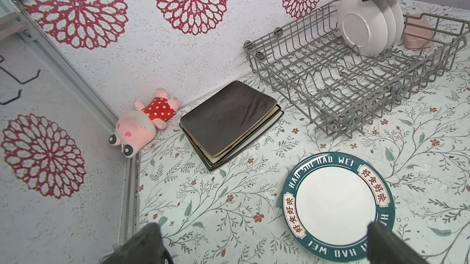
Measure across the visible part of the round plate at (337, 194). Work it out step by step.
True size ~ 17.8 cm
Edges: (301, 245), (371, 166)
Size in the image = sqrt((371 - 301)**2 + (245 - 166)**2) = 106 px
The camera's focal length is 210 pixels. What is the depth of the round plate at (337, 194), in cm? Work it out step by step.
Depth = focal length * true size / size in the image = 210 * 17.8 / 106 = 35.3 cm
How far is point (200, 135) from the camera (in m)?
0.51
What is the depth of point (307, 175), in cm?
41.9
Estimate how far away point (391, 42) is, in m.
0.57
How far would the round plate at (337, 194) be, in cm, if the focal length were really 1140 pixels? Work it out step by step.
Depth = focal length * true size / size in the image = 1140 * 17.8 / 106 = 191.4 cm
